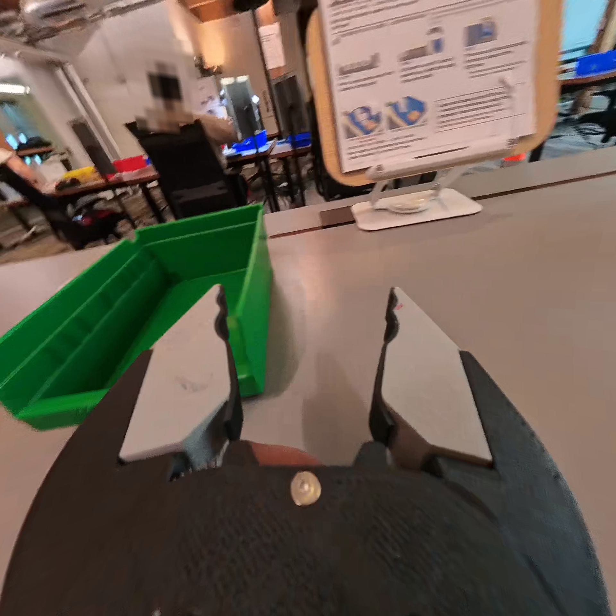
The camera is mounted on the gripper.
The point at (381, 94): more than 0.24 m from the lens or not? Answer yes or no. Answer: yes
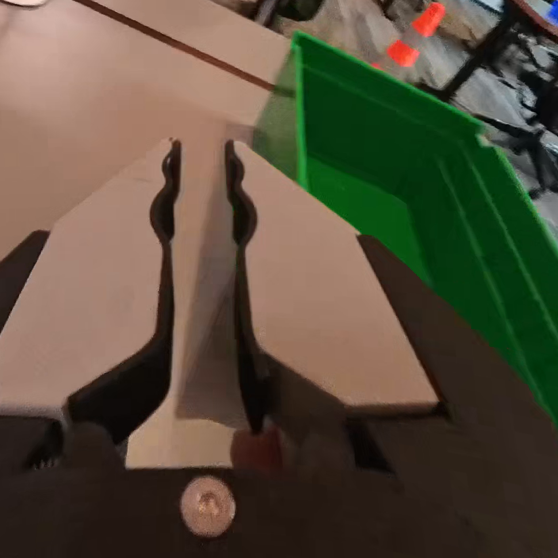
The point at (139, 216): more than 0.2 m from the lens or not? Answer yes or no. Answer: no
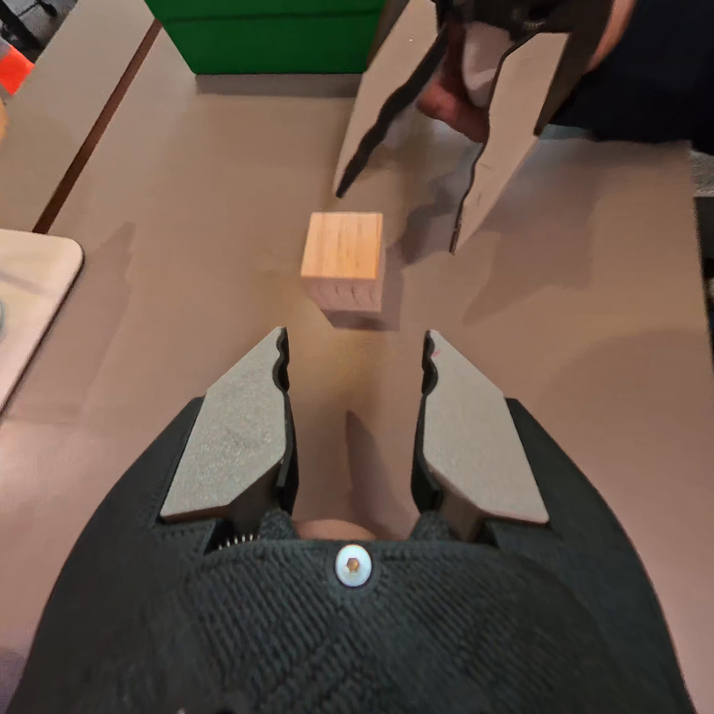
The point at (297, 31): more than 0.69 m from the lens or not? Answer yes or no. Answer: no
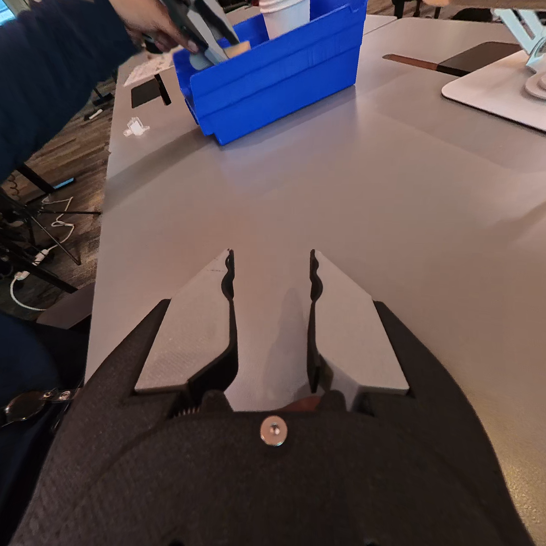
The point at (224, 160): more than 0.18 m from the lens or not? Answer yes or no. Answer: yes
